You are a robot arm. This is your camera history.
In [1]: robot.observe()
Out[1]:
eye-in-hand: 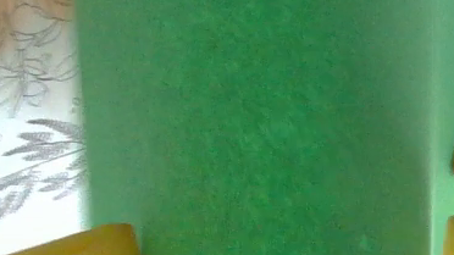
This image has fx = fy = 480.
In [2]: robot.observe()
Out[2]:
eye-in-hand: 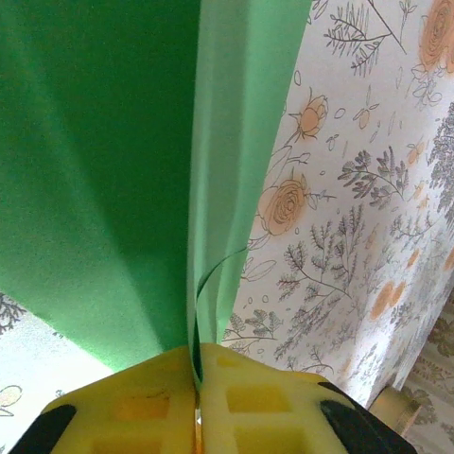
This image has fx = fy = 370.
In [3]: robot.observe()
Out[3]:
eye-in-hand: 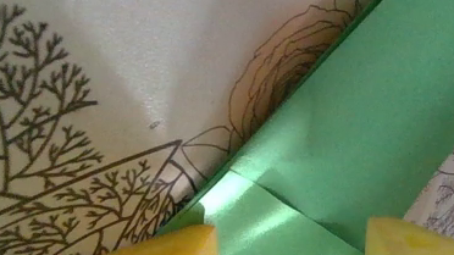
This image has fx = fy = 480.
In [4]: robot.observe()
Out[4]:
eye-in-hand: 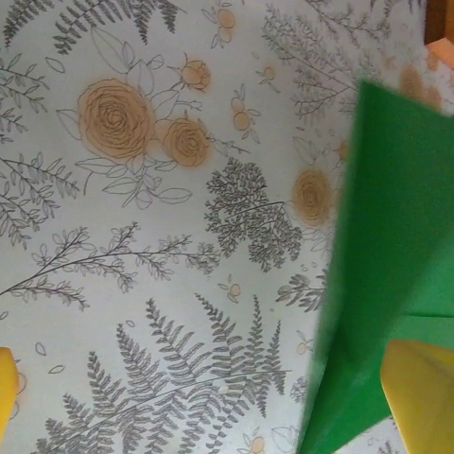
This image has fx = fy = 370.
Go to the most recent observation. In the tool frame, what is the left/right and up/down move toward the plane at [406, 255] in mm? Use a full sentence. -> The gripper is lined up with the plane at [406, 255] once it moves 72 mm right and 8 mm up.
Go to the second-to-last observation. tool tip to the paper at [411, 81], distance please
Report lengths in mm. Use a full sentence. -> From the end effector fingertips to the paper at [411, 81] it is 47 mm.
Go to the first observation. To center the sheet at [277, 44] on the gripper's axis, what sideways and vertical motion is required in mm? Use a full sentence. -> Aligning the claw with the sheet at [277, 44] in the tool frame takes 2 mm left and 39 mm up.
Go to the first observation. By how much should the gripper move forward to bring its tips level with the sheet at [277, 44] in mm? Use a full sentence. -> Projected onto the approach axis, the distance from the fingertips to the sheet at [277, 44] comes to 8 mm.
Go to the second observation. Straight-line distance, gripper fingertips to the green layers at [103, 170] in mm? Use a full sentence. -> The Euclidean distance from the gripper fingertips to the green layers at [103, 170] is 54 mm.
